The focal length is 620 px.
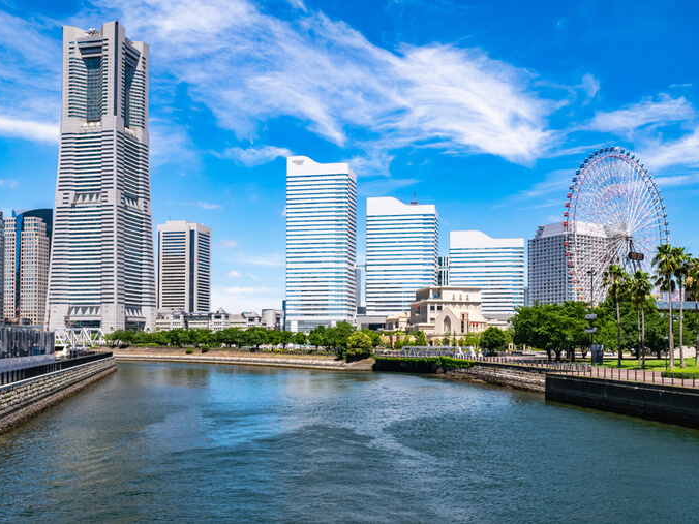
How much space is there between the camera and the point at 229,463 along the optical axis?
46.3 m

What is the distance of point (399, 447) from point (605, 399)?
32.2 metres

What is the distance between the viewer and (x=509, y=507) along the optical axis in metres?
36.8

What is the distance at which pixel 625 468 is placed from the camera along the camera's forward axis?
1776 inches

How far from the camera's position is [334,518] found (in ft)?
113

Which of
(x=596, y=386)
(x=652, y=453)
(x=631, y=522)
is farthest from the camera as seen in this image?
(x=596, y=386)

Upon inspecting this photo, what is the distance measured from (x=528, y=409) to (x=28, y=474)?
54.6 m

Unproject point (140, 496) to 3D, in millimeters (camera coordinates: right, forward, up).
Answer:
(-12786, 37460, -14330)

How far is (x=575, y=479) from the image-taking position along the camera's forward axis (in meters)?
42.9

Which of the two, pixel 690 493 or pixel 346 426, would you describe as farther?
pixel 346 426

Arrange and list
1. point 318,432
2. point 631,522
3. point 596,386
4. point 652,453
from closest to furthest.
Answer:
1. point 631,522
2. point 652,453
3. point 318,432
4. point 596,386

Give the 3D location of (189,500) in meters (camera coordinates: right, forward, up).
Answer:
(-9.63, 37.05, -14.39)

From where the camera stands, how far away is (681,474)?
43.0 metres

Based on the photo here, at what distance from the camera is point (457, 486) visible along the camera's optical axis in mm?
41126

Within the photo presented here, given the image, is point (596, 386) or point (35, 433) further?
point (596, 386)

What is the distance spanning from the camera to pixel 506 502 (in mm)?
37754

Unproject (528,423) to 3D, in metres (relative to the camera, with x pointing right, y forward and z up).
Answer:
(18.54, 64.68, -16.70)

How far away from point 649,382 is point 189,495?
52531 mm

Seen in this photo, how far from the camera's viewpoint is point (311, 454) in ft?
164

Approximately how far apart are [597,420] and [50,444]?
53305 mm

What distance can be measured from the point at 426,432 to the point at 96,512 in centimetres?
3328

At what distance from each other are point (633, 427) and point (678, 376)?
13.7 m
